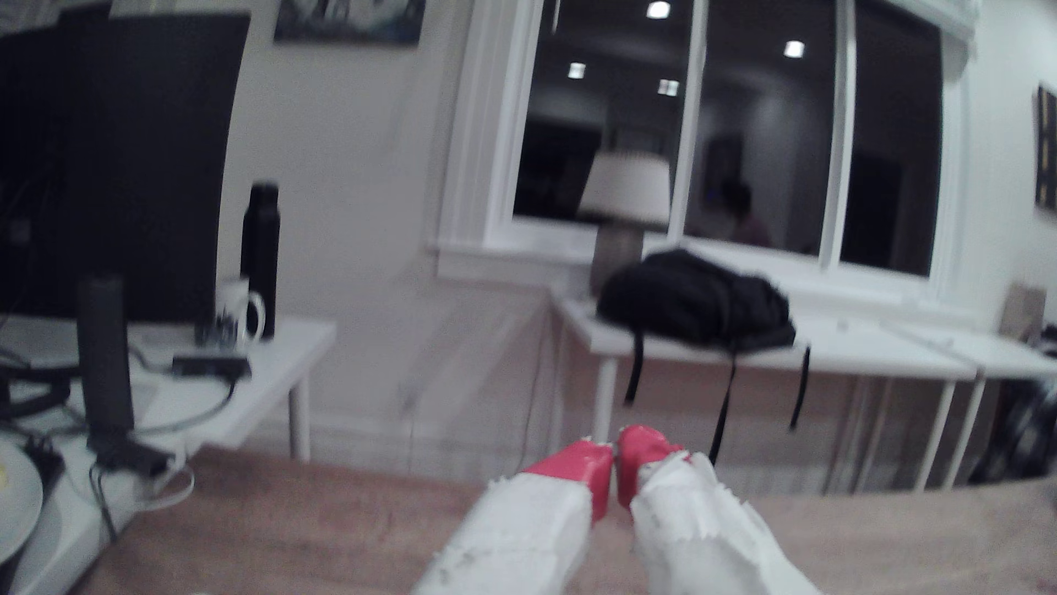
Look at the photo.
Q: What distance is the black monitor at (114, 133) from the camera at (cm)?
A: 48.6
